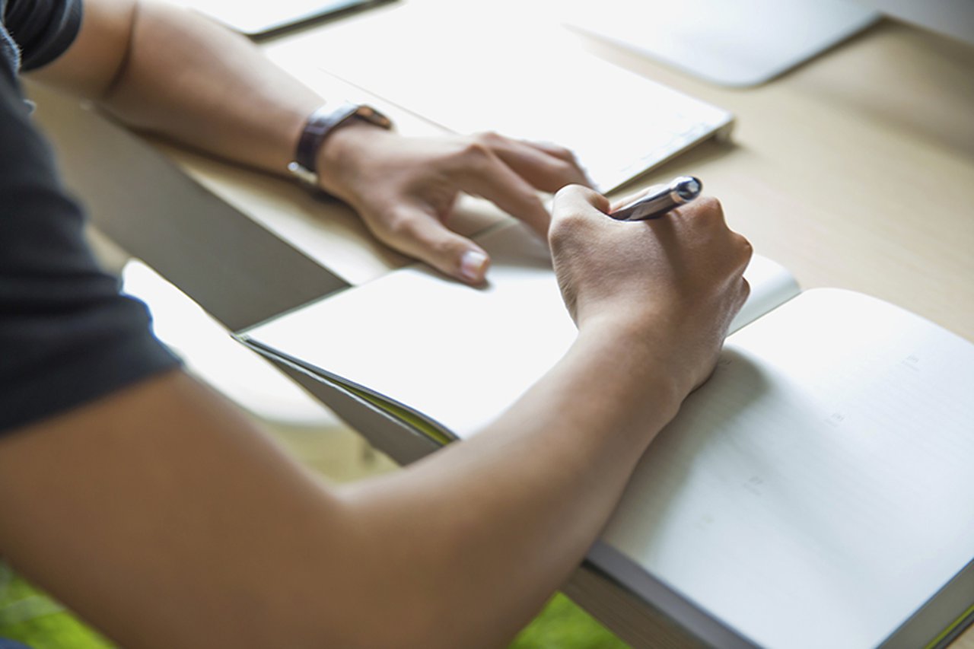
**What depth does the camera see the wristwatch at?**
91.4 cm

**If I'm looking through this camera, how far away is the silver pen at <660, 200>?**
75.5 cm

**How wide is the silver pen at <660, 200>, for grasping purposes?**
1.2 cm

